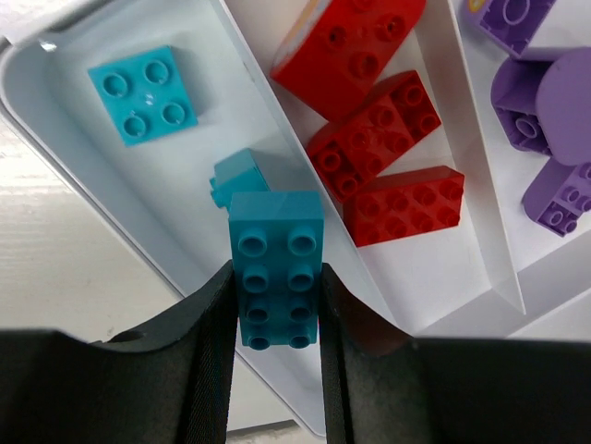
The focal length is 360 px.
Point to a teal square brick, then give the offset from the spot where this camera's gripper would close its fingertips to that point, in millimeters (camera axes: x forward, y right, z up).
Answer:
(143,92), offset (-11, -52, 68)

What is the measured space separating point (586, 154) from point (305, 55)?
0.16m

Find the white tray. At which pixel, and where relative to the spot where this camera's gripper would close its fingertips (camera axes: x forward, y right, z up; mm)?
(55, 129), offset (-17, -82, 53)

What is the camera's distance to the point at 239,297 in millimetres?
135

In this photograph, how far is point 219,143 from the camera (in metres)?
0.17

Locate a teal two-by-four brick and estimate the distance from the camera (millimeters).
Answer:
(277, 231), 121 millimeters

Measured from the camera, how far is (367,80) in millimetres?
137

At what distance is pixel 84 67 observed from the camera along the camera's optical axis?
0.14 metres

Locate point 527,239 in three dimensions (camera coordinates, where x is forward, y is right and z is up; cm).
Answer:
(24.7, 16.1, -1.0)

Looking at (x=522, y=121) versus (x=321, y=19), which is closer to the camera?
(x=321, y=19)

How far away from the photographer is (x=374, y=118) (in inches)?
6.33

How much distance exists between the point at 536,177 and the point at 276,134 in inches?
6.67

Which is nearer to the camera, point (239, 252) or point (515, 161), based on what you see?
point (239, 252)

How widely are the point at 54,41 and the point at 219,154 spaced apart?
0.07m

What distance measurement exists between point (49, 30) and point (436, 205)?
0.592ft

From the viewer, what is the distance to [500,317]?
0.24 meters

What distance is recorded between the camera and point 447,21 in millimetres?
149

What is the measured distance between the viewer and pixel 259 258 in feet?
0.42

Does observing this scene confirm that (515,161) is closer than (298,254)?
No

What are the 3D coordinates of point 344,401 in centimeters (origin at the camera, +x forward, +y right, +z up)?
(6.9, 1.0, -3.4)
